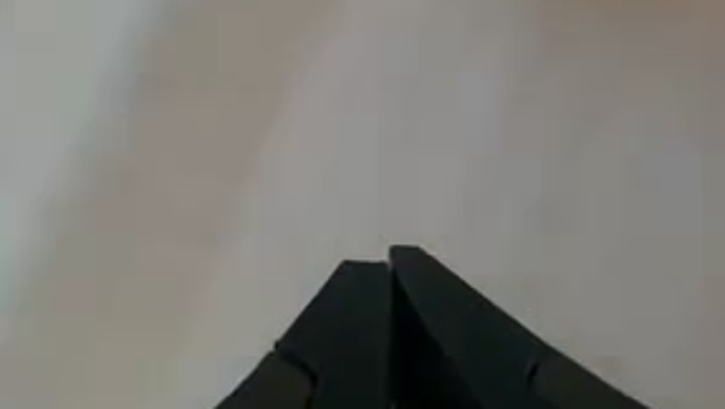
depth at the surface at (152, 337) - 6.8 in
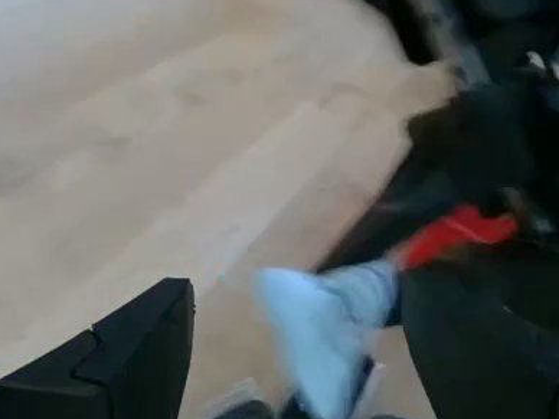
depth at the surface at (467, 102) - 5.9 in
